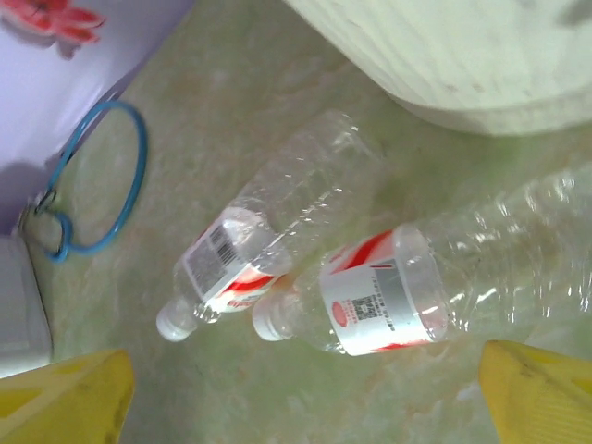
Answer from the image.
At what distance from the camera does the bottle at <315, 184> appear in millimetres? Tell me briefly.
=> 220 mm from the camera.
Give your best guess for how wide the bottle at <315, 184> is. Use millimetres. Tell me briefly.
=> I'd put it at 63 mm.
